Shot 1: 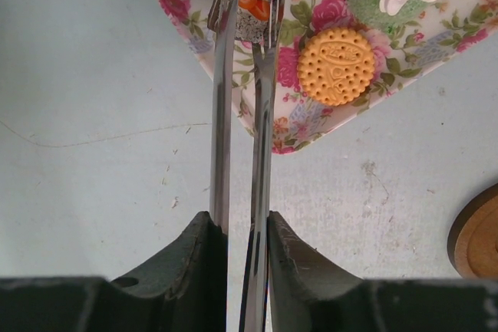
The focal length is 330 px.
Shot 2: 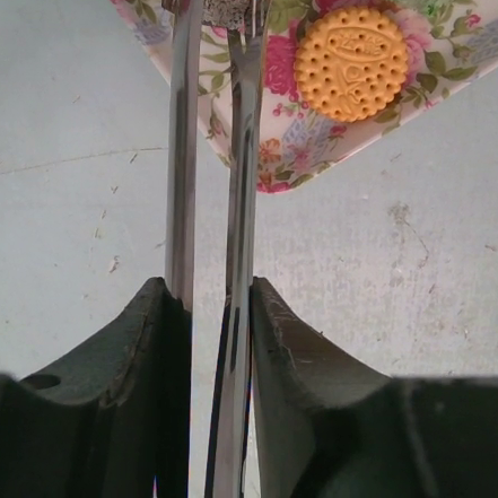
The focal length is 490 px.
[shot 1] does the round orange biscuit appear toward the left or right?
right
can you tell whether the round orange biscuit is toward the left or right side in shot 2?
right
